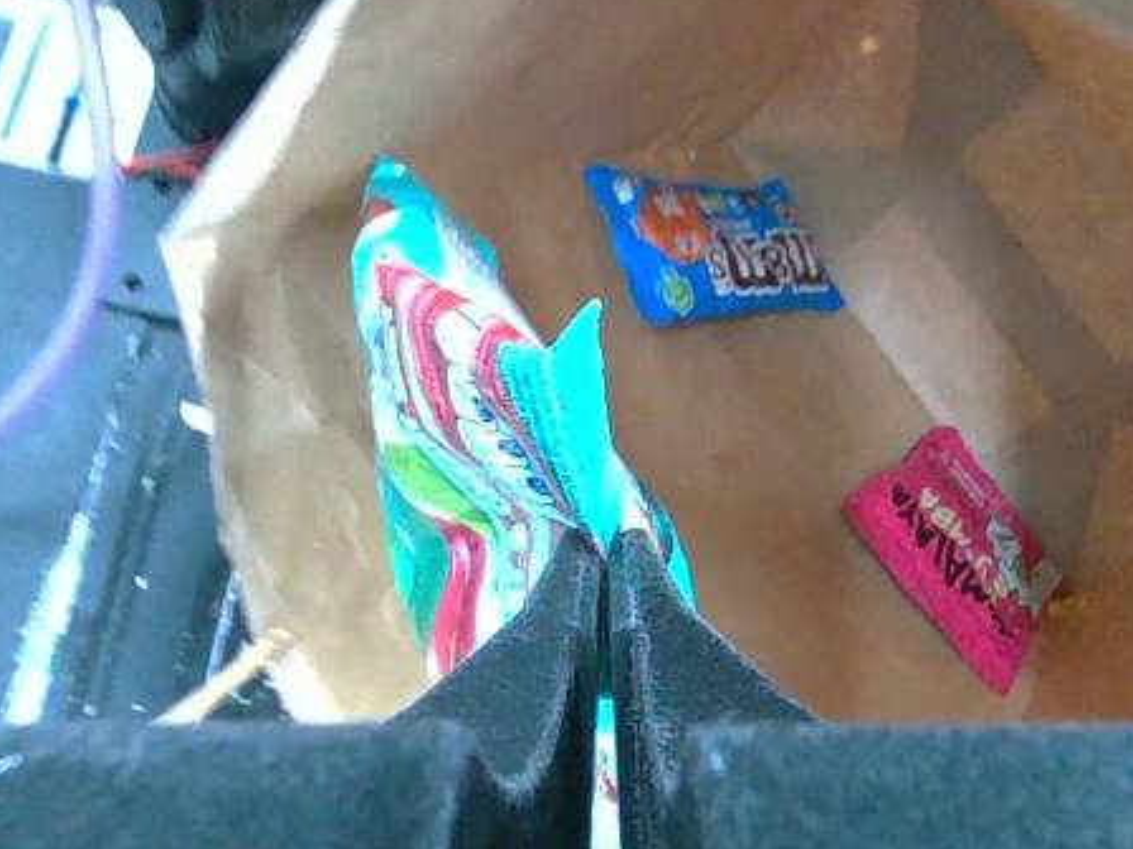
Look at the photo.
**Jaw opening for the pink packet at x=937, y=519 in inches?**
3.6 inches

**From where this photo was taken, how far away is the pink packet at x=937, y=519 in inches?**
16.0 inches

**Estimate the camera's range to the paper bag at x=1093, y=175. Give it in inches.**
14.2 inches

